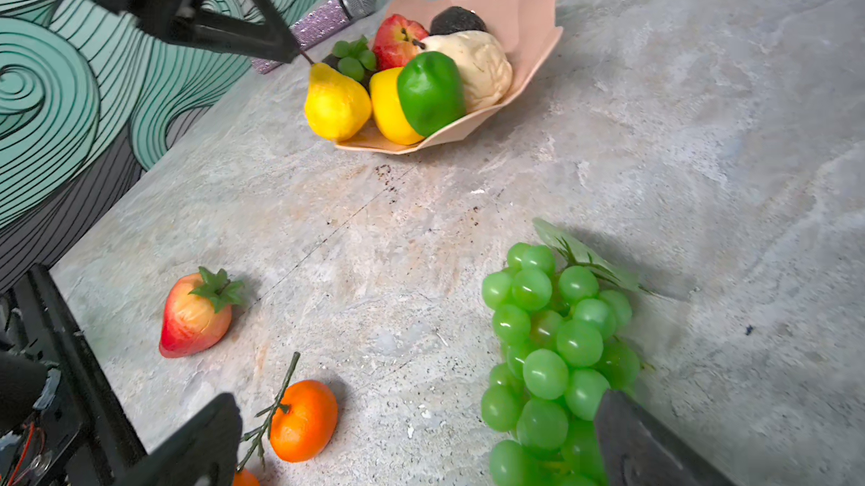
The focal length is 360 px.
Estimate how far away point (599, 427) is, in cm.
9.3
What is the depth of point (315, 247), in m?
0.341
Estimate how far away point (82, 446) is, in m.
0.309
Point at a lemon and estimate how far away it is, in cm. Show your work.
Pixel: (390, 118)
Edges: (381, 71), (404, 145)
Apparent size = √((404 − 381)² + (145 − 71)²) = 77 px
True size ≈ 6.3 cm
Distance = focal length × true size / apparent size = 360 × 6.3 / 77 = 29.5 cm
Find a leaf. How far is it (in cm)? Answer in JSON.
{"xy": [577, 253], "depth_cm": 20.7}
